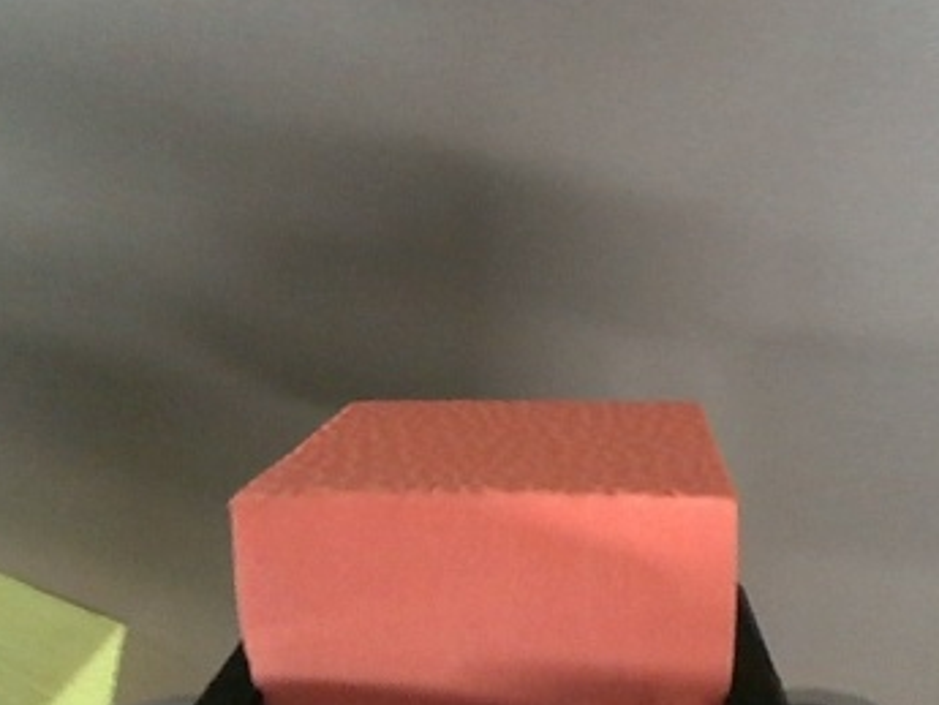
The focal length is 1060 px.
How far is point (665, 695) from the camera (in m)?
0.120
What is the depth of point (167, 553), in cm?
33.6
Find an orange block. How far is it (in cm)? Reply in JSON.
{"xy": [485, 589], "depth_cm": 12.0}
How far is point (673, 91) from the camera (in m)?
0.256
